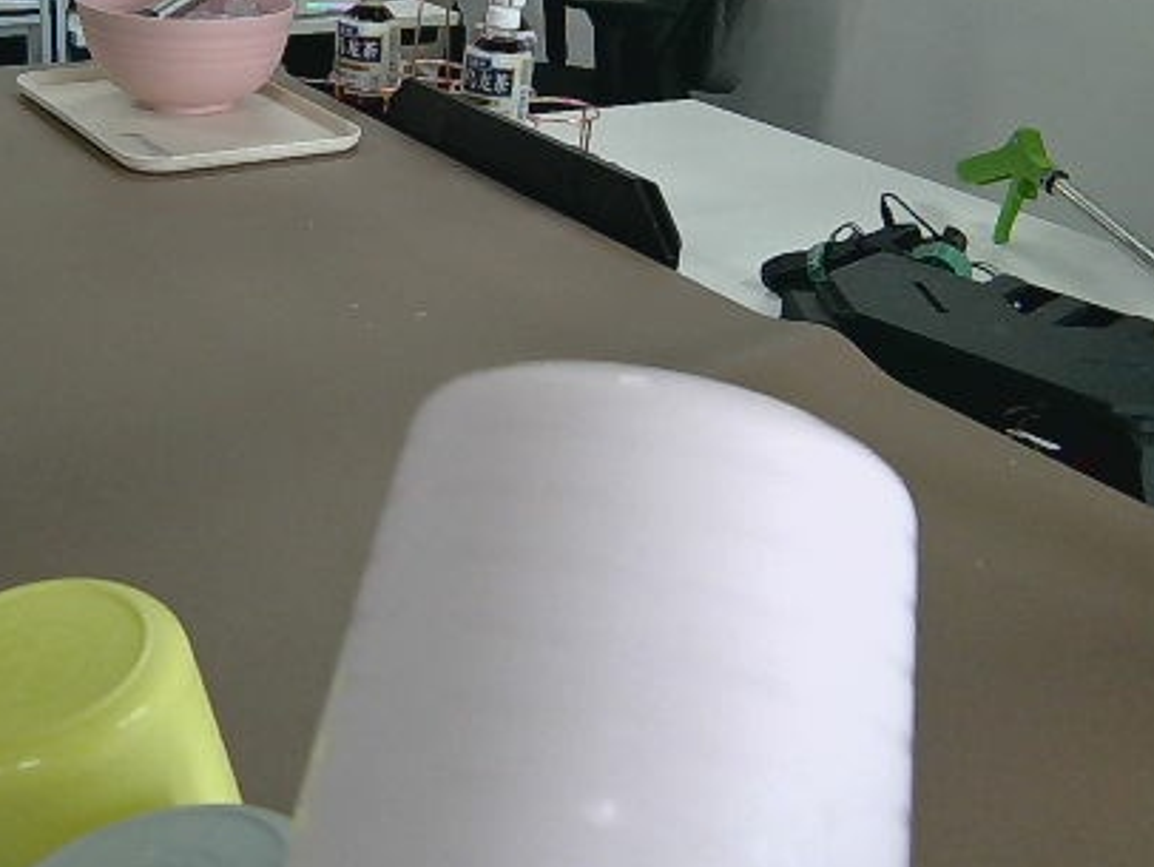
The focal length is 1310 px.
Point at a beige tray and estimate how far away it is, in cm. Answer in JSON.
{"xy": [277, 123], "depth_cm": 117.6}
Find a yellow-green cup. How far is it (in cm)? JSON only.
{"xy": [44, 714], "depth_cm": 22.9}
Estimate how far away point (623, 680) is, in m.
0.114
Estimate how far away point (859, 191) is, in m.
1.471
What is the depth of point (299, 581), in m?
0.542
